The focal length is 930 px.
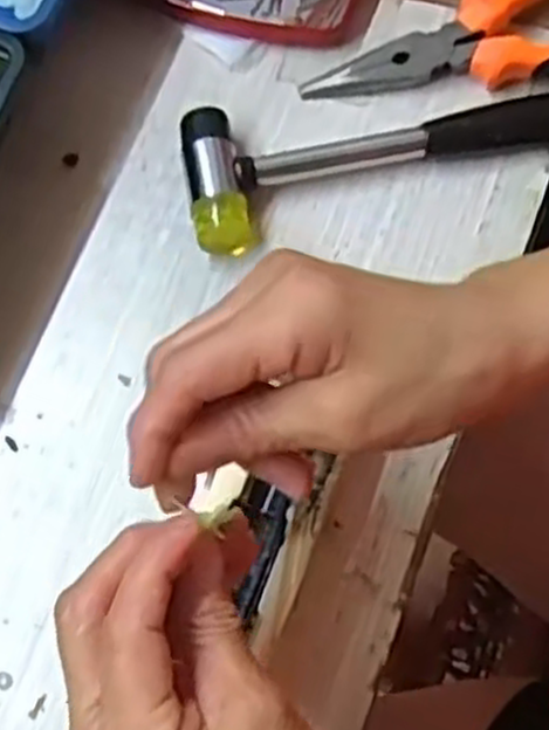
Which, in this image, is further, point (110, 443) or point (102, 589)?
point (110, 443)

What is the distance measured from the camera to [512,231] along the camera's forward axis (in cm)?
40.9

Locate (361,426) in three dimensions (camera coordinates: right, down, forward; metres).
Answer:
(0.023, 0.017, 0.254)

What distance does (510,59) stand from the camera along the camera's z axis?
1.367 ft

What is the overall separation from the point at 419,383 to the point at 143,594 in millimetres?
94

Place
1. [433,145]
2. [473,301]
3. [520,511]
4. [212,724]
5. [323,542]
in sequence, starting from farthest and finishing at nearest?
1. [520,511]
2. [433,145]
3. [323,542]
4. [473,301]
5. [212,724]

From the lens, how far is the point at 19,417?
386mm

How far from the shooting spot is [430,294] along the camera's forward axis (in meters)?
0.27

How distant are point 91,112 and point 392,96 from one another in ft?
0.45

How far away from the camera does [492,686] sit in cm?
49.9

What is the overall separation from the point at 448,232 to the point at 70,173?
0.568 ft

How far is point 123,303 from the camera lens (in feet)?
1.32

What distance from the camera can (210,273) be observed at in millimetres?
408

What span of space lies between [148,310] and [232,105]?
0.352ft

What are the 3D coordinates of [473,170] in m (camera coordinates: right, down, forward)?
(0.084, -0.083, 0.415)

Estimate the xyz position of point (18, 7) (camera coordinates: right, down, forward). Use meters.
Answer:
(-0.124, -0.171, 0.445)

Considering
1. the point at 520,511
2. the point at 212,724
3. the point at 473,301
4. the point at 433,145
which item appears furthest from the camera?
the point at 520,511

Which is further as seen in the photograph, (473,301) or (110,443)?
(110,443)

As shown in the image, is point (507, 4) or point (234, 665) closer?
point (234, 665)

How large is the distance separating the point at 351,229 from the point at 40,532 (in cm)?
18.6

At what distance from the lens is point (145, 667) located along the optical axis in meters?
0.24

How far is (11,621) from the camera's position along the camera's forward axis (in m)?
0.36

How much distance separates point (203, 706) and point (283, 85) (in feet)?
0.96
